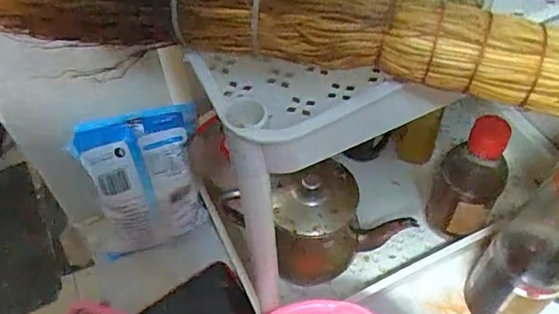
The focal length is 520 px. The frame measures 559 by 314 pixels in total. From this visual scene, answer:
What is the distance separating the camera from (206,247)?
0.54m

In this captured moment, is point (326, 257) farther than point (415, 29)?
Yes

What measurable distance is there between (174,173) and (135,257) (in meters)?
0.11

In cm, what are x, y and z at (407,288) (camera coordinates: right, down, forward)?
(12.3, 12.6, 49.7)

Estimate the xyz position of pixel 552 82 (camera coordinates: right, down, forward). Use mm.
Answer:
(112, -31, 213)

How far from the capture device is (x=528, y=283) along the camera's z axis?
40.4 cm

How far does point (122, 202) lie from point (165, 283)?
0.371 feet

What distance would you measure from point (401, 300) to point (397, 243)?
6.0cm

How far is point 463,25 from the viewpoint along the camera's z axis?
8.47 inches

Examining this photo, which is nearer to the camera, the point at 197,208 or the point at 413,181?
the point at 197,208

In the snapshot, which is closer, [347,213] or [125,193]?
[347,213]

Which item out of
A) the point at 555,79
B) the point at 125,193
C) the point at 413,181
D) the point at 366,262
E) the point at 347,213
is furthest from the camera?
the point at 413,181

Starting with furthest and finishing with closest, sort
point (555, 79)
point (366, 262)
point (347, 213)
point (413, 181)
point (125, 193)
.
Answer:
point (413, 181), point (366, 262), point (125, 193), point (347, 213), point (555, 79)

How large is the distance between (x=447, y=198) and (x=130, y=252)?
0.32 metres

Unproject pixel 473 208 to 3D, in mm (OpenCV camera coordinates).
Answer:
(181, 47, 481)

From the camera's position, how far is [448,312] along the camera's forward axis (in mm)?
488

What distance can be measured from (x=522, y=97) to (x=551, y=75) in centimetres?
1.5

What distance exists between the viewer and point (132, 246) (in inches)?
20.25

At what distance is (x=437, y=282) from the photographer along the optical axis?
493 millimetres

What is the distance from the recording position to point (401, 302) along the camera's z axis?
49.5 cm

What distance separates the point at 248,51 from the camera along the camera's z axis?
0.28 metres

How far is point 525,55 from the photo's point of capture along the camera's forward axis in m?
0.21

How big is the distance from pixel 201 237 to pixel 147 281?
7.2 centimetres
